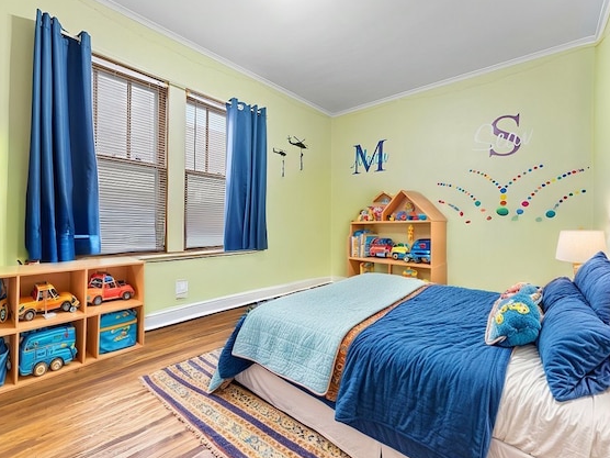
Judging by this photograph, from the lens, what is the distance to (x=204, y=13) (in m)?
2.50

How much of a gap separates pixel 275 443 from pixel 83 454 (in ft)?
2.73

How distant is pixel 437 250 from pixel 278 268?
193 centimetres

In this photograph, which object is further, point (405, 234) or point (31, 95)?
point (405, 234)

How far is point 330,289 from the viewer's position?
7.32 ft

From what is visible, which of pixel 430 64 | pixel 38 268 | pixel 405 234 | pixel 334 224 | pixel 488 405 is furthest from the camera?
pixel 334 224

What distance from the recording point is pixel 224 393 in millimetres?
1796

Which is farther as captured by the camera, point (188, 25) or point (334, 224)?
point (334, 224)

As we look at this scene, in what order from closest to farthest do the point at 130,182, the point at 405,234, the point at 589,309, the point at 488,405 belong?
1. the point at 488,405
2. the point at 589,309
3. the point at 130,182
4. the point at 405,234

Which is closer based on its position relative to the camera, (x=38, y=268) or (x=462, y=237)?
(x=38, y=268)

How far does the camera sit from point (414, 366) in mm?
1179

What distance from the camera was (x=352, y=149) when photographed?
4.45m

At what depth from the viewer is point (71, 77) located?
2.25 metres

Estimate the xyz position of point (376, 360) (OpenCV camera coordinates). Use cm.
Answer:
(30, 55, 126)

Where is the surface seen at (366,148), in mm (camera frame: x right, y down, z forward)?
(883, -1139, 4289)

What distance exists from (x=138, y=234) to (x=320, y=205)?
2.53 m

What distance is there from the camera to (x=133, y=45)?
2.57 metres

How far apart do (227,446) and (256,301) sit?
2.25 meters

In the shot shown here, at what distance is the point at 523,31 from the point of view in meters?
2.64

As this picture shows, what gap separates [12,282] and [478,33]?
13.1 feet

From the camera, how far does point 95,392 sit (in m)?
1.78

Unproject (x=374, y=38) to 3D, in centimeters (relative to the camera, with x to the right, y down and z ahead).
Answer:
(64, -175, 277)

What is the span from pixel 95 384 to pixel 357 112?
13.7ft
